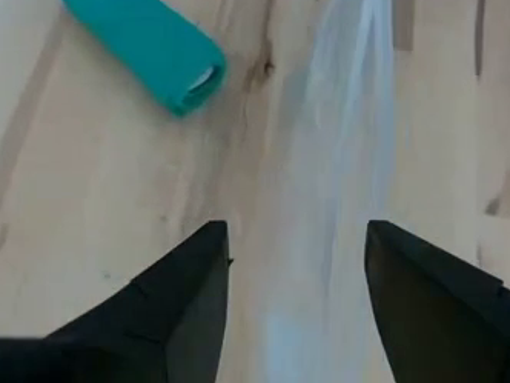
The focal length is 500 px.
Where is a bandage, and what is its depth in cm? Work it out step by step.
Location: (140, 33)
Endpoints: (113, 54), (164, 3)
Apparent size = sqrt((164 - 113)**2 + (54 - 3)**2) = 72 px
Physical size ~ 4.3 cm
Distance = focal length * physical size / apparent size = 500 * 4.3 / 72 = 29.9 cm
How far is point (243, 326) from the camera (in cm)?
25.7
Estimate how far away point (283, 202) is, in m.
0.285
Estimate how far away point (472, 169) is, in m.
0.306
